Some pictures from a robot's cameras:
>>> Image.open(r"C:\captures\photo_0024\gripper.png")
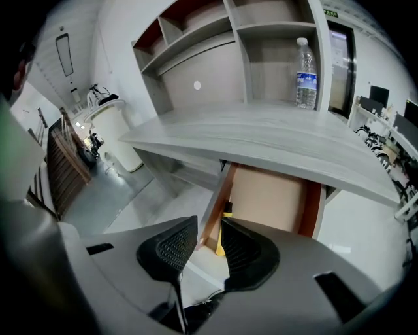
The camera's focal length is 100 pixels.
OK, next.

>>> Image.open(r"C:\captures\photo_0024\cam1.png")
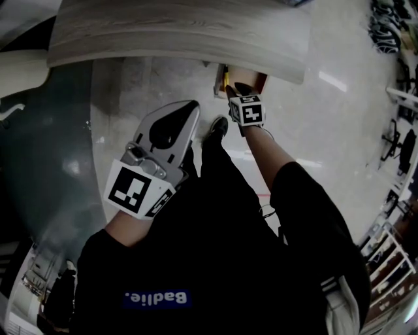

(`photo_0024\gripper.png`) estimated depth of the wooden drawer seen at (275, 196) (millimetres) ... 179
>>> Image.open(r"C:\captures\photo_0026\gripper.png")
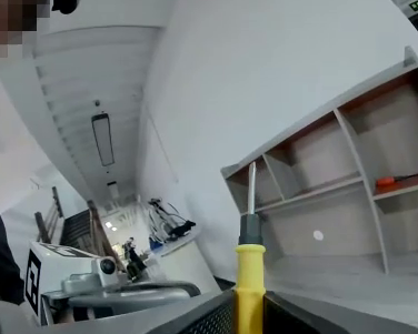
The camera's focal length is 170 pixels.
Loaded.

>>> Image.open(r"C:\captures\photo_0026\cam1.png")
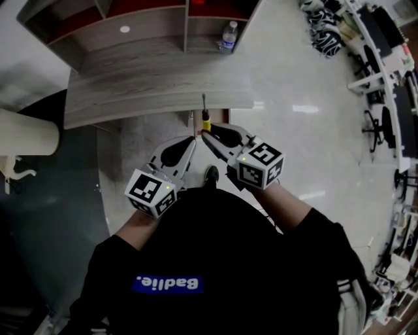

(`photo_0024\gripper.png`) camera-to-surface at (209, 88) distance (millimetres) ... 448
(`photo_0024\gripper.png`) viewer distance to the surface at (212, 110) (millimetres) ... 294
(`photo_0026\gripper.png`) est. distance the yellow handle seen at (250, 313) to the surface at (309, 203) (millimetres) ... 674
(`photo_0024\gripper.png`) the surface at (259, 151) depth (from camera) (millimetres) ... 95
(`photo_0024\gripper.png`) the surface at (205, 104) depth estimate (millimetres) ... 477
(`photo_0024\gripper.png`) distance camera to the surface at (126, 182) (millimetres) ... 845
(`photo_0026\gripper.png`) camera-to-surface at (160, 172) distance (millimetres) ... 2206
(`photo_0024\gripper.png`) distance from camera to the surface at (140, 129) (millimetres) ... 429
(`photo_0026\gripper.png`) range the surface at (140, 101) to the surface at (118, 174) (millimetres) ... 2085
